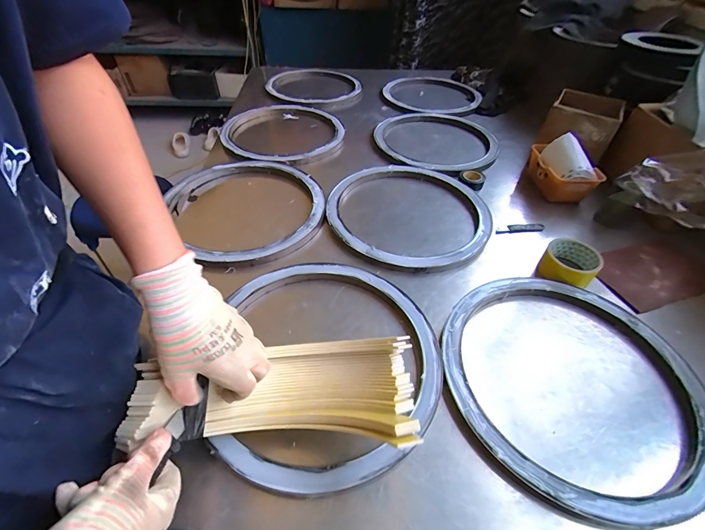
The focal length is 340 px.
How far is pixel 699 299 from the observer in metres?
0.58

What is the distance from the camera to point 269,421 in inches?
15.08

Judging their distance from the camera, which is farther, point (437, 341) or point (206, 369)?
point (437, 341)

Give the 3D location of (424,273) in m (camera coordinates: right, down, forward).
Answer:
(0.126, 0.014, 0.603)

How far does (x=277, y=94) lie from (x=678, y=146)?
103.7 centimetres

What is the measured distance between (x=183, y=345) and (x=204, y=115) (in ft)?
8.64

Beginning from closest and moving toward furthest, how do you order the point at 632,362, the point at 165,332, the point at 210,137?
1. the point at 165,332
2. the point at 632,362
3. the point at 210,137

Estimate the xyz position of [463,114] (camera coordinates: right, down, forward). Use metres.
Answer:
(0.335, -0.456, 1.043)

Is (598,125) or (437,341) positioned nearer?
(437,341)

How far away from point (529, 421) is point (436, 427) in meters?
0.12

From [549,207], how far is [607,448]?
52.8 cm

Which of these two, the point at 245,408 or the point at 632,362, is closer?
the point at 245,408

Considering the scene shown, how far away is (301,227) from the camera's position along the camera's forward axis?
65.2cm

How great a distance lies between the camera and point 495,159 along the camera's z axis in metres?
0.88

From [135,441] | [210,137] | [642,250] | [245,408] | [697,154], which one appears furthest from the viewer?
[210,137]

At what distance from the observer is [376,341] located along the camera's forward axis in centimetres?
43.4

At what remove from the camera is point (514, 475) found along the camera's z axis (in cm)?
38.6

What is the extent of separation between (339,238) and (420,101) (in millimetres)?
779

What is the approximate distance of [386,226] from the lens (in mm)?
711

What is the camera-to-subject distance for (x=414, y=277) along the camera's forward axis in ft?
1.99

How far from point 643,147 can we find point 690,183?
0.27m

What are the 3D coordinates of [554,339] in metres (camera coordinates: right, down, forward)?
(0.306, 0.113, 0.521)

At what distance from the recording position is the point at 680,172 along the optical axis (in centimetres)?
59.5
